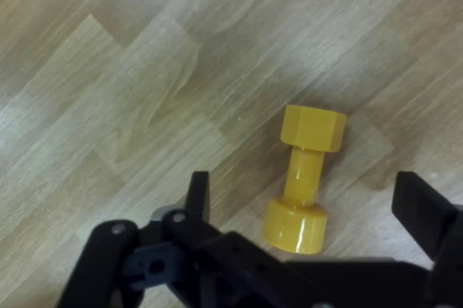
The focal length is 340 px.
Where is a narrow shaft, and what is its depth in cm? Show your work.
Position in the image: (307, 160)
Endpoints: (298, 205), (308, 150)
Span in pixels = sqrt((308 - 298)**2 + (205 - 150)**2) = 56 px
Actual span ~ 2.7 cm
Depth = focal length * actual span / span in pixels = 340 * 2.7 / 56 = 16.4 cm
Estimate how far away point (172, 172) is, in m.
0.192
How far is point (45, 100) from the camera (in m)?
0.195
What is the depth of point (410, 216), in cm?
14.5
